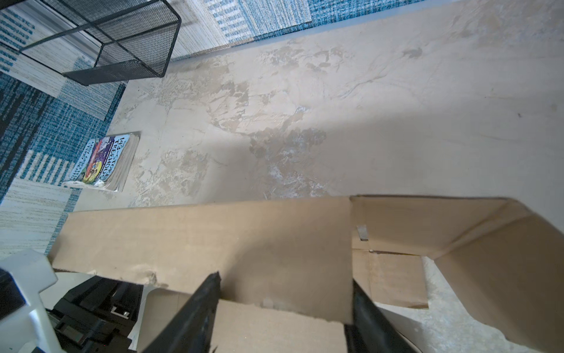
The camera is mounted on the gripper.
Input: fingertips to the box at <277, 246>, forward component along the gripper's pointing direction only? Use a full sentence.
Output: Along the gripper's pointing direction, the box at <277, 246> lies ahead of the fingertips by 0.4 inches.
